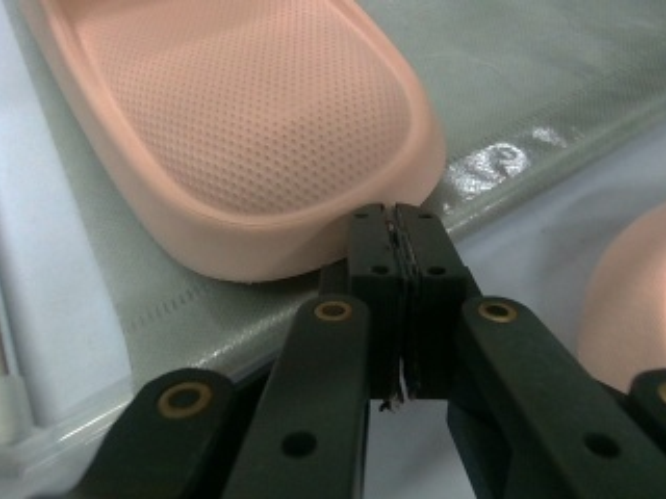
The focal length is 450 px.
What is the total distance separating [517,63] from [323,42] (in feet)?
0.26

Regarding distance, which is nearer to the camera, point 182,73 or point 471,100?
point 182,73

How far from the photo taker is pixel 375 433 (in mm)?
107

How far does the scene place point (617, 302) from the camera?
3.51 inches

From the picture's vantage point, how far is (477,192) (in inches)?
5.20

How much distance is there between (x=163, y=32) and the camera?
0.434 feet

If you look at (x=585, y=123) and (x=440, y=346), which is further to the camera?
(x=585, y=123)

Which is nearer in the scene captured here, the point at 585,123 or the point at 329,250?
the point at 329,250

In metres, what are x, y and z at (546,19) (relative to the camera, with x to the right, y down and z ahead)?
(0.083, -0.090, 0.170)

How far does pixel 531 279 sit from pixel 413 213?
0.05 meters

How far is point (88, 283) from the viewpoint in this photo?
13.1 cm

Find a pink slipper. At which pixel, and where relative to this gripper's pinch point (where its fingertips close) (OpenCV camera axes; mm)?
[263, 115], offset (-28, -29, 6)

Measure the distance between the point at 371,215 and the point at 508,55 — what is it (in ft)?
0.34

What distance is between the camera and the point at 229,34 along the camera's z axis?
0.426 ft

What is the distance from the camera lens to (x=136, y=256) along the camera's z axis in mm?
133

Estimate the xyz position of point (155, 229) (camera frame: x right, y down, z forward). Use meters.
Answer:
(-0.044, -0.005, 0.116)

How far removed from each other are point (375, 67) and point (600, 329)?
0.279 feet

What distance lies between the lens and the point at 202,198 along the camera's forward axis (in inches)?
4.13
